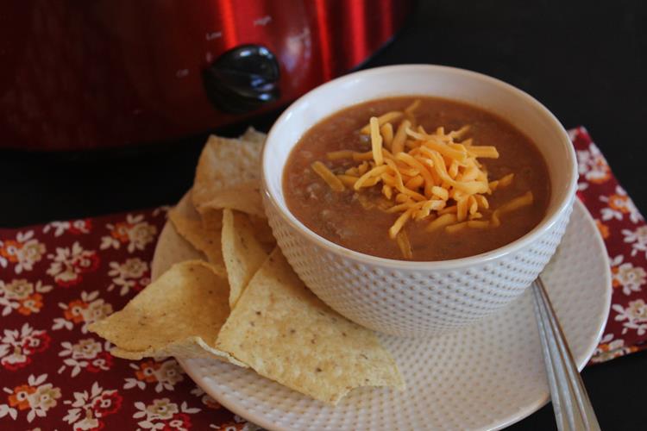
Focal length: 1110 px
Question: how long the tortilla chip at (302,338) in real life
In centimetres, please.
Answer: 8.4 cm

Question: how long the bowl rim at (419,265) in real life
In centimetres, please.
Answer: 13.2 cm

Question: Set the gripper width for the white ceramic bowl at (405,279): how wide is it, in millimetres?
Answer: 134 mm

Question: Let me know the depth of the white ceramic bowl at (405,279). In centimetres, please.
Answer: 46.2 cm

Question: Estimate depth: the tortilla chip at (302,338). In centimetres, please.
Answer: 50.3 cm

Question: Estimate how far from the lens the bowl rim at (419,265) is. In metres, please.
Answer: 0.456 m

